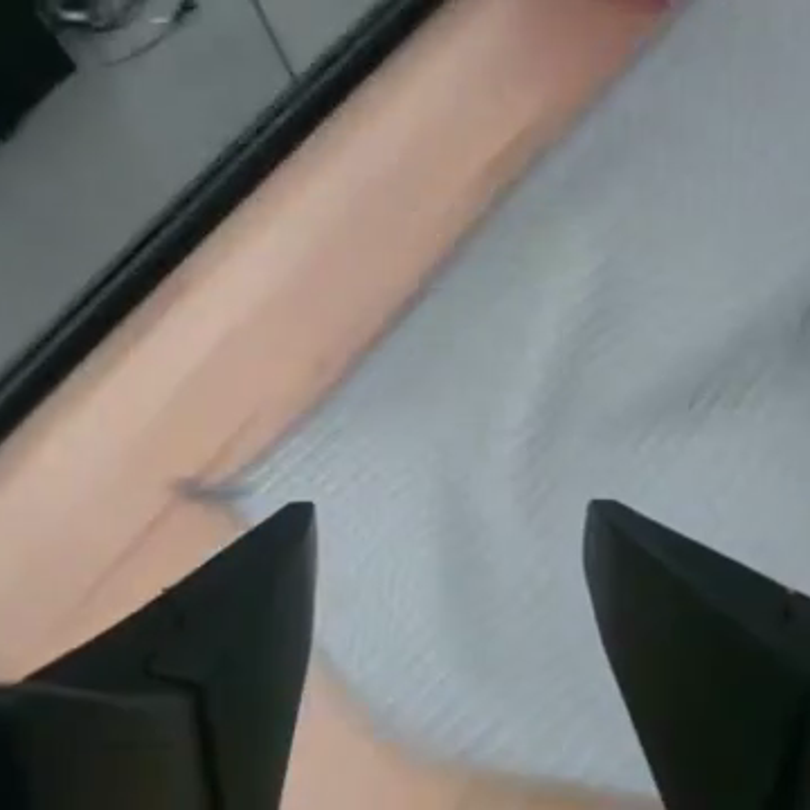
**How far are you from the grey towel at x=743, y=338? Measure from the fingertips. Use millimeters.**
Approximately 232 mm

